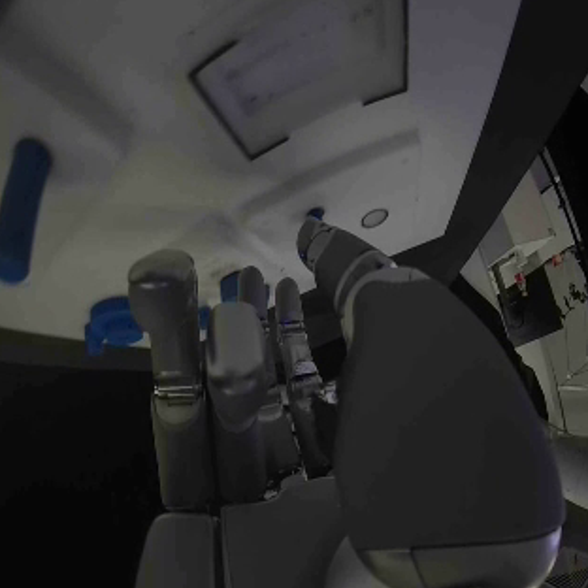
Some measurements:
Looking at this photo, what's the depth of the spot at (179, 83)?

About 80 mm

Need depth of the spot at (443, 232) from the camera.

About 243 mm

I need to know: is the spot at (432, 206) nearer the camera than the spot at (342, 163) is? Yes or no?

No

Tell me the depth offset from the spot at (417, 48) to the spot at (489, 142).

About 51 mm

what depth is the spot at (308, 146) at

About 120 mm

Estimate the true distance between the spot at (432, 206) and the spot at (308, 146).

About 127 mm

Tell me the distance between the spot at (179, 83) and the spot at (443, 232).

About 262 mm

